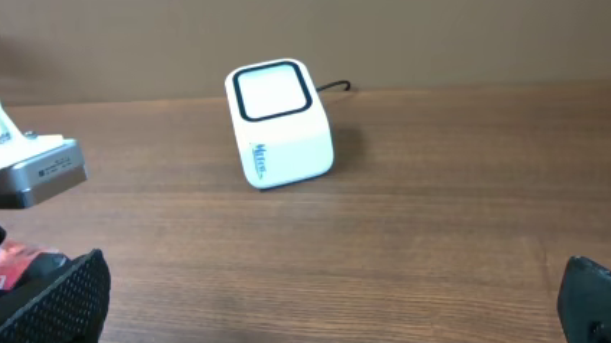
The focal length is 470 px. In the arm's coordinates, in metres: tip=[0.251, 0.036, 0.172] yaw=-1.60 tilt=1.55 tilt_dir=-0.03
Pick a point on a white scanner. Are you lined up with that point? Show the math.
White scanner: at (275, 105)
Where the gripper would land if it went straight down: below the image
Error right in the image ≈ -0.073 m
Error up in the image ≈ 0.347 m
Image right, in the arm's axes = (cos(yaw), sin(yaw)) = (cos(-1.60), sin(-1.60)) = (-0.029, -1.000)
Image up, in the arm's axes = (-sin(yaw), cos(yaw)) = (1.000, -0.029)
Move = error right × image right + error up × image up = -0.073 × (-0.029, -1.000) + 0.347 × (1.000, -0.029) = (0.349, 0.063) m
Goal = tip + move = (0.251, 0.036) + (0.349, 0.063) = (0.600, 0.099) m
Distance to move = √(0.349² + 0.063²) = 0.355 m
Lined up (within 0.02 m)? 0.355 ≥ 0.02, so no
